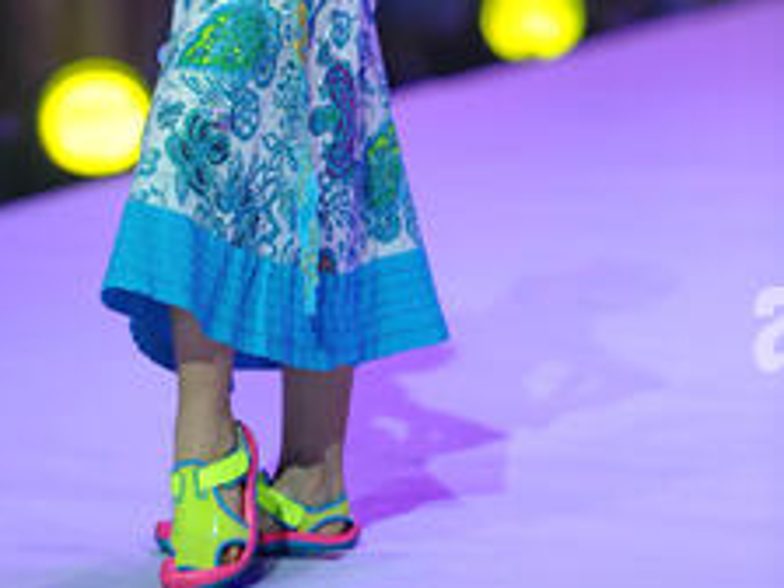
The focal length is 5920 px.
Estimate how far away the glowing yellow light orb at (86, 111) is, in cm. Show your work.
Edge pixels: (93, 59), (93, 178)
Real span ≈ 18.4 cm
Apparent span = 178 - 59 = 119 px
Depth = focal length * real span / apparent span = 5920 * 18.4 / 119 = 915.4 cm
